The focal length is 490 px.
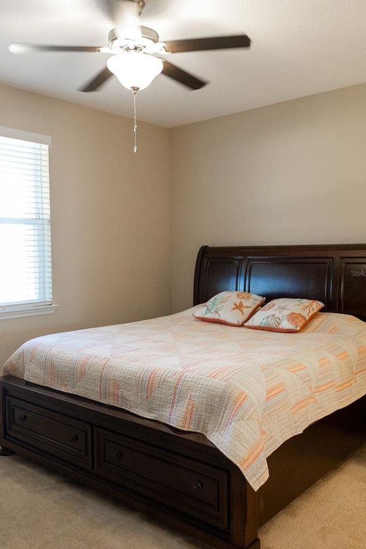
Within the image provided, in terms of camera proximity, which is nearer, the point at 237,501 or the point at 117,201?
the point at 237,501

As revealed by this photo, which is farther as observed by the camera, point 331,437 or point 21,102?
point 21,102

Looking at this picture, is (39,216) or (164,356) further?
(39,216)

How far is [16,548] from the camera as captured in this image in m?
2.24

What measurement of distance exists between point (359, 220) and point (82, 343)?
2.39 meters

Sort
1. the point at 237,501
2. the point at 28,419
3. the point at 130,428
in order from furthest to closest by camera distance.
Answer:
the point at 28,419 → the point at 130,428 → the point at 237,501

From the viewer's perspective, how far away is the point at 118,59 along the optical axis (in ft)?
8.15

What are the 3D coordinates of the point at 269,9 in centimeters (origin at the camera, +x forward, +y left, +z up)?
(264, -47, 143)

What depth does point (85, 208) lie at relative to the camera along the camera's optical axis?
444cm

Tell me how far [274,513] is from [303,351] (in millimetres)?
893

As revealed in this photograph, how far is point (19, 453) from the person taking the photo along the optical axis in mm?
3143

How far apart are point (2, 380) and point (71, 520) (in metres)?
1.13

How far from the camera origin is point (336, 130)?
13.2 ft

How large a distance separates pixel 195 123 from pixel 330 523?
3.85m

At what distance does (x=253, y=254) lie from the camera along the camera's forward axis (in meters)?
4.40

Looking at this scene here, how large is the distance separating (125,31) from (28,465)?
104 inches

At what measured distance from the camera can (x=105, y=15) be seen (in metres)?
2.65

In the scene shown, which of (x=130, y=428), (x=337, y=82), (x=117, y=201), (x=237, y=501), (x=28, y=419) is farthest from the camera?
(x=117, y=201)

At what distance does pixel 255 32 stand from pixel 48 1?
1184 mm

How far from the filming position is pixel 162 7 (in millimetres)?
2597

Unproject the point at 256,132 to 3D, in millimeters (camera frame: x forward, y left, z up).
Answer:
(4541, -684, 1316)

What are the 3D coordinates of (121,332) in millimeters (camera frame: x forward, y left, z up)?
(3492, 440, -413)

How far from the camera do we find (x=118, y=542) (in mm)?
2273
